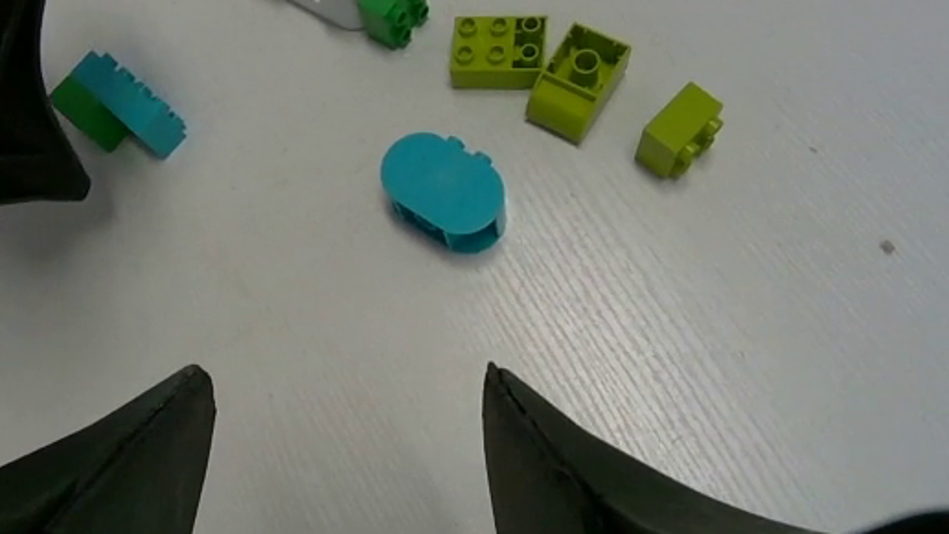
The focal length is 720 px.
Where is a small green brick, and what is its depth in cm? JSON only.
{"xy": [497, 52], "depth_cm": 36.6}
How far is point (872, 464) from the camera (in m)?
0.303
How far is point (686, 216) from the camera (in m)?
0.344
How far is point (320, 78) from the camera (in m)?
0.405
